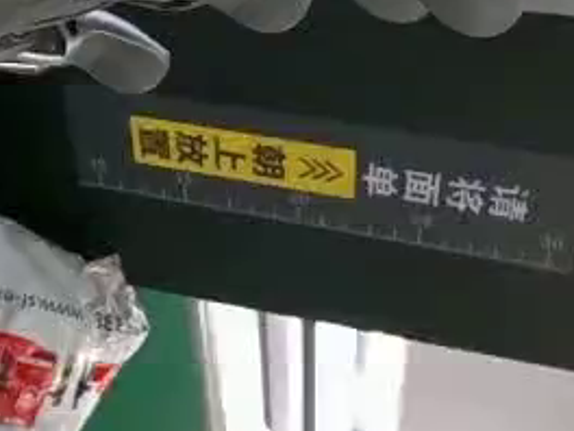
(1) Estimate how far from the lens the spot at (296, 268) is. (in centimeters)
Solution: roughly 37.1 centimeters
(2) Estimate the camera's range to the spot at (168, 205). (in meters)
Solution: roughly 0.374 meters
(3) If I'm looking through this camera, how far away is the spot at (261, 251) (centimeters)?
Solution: roughly 37.1 centimeters
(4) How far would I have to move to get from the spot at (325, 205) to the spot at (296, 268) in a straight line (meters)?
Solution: roughly 0.032 meters
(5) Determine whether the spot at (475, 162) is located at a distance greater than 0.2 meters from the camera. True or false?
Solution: true
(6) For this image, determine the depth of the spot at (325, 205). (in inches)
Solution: roughly 13.9 inches
